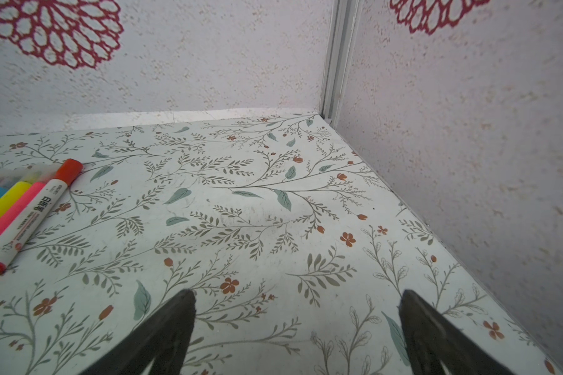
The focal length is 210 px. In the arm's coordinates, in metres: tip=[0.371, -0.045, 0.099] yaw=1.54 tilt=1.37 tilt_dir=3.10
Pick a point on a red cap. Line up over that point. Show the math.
Red cap: at (69, 167)
Spot straight below the gripper: (290, 363)
Gap right in the image ≈ -0.278 m
Gap up in the image ≈ 0.174 m
Image right, in the arm's axes = (cos(yaw), sin(yaw)) = (cos(1.54), sin(1.54)) = (0.031, 1.000)
Image up, in the arm's axes = (-sin(yaw), cos(yaw)) = (-1.000, 0.031)
Move = gap right × image right + gap up × image up = -0.278 × (0.031, 1.000) + 0.174 × (-1.000, 0.031) = (-0.183, -0.273) m
Target = tip + move = (0.371, -0.045) + (-0.183, -0.273) = (0.188, -0.318) m
Length of the move = √((-0.183)² + (-0.273)²) = 0.329 m
Lined up before moving (within 0.02 m)? 0.329 ≥ 0.02, so no
